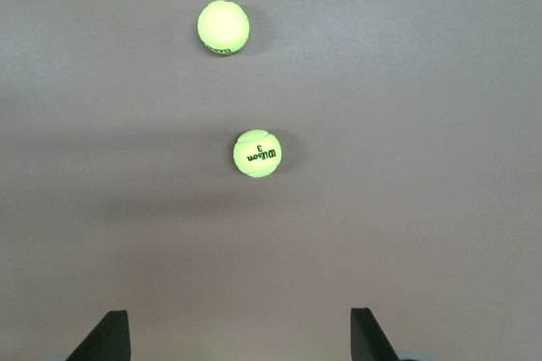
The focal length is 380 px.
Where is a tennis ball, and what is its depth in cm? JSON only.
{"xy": [222, 21], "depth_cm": 48.0}
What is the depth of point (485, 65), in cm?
53.9
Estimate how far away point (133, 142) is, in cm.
58.2
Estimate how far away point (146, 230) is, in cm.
62.0
